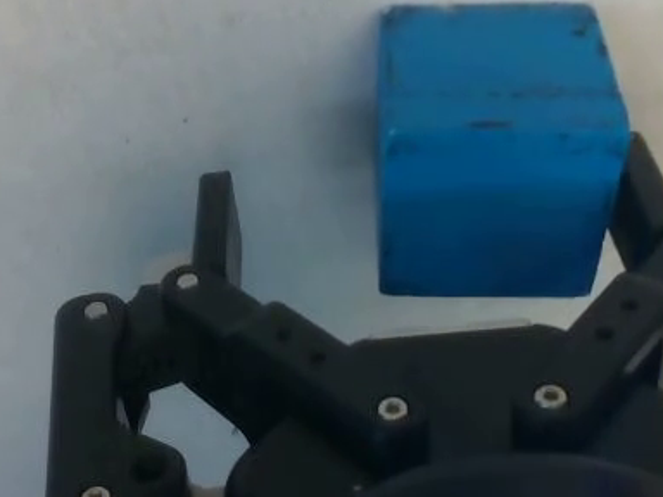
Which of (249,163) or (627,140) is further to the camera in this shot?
(249,163)

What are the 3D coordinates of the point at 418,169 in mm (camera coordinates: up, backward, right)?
(17, -226, 18)

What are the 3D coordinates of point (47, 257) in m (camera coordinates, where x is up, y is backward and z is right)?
(-0.003, -0.311, -0.085)

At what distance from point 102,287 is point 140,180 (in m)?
0.045

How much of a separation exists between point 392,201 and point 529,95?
1.41 inches

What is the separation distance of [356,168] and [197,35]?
0.188ft

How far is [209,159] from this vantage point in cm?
28.7

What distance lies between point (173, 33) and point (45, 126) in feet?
0.151

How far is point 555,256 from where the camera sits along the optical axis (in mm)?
242

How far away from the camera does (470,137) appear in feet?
0.725

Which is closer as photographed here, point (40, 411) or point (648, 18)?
point (648, 18)

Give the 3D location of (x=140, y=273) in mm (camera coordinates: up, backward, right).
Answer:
(-8, -316, -58)

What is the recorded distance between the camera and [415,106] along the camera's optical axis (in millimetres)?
226

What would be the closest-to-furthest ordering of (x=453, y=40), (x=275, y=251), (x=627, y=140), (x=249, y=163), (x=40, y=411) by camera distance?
(x=627, y=140), (x=453, y=40), (x=249, y=163), (x=275, y=251), (x=40, y=411)

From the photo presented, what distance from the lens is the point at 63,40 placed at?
261mm

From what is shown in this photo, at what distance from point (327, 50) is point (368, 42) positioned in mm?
10

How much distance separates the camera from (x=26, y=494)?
1.298 feet

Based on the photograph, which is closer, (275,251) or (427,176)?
(427,176)

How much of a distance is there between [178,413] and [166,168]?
11.0 centimetres

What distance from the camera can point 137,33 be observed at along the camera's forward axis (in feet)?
0.853

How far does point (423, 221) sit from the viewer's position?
0.771 ft

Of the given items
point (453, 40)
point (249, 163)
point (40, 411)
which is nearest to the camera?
point (453, 40)

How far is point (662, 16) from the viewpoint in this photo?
0.259 metres
